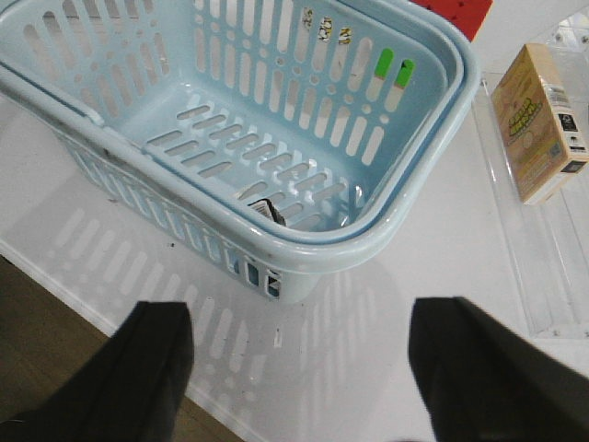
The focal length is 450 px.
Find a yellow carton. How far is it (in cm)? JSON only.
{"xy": [545, 145], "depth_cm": 44.6}
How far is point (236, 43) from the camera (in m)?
0.445
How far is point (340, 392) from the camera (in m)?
0.378
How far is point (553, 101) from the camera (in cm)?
44.6
